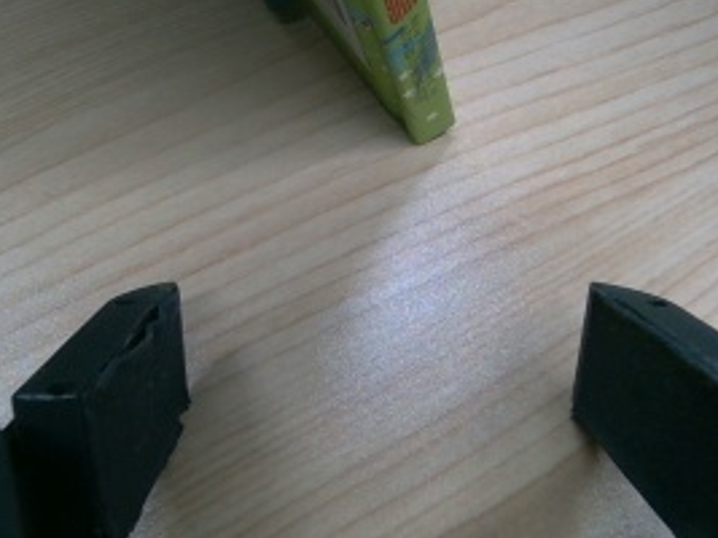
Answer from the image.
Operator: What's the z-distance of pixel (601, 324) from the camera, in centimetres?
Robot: approximately 8.5 centimetres
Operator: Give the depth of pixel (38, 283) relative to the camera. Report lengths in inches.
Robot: approximately 4.5 inches
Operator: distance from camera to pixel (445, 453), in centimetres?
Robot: approximately 10.1 centimetres
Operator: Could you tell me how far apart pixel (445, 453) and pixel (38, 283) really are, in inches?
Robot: approximately 3.4 inches
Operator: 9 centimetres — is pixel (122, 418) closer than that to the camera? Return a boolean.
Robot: true
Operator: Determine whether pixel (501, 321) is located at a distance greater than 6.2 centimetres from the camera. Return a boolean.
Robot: true
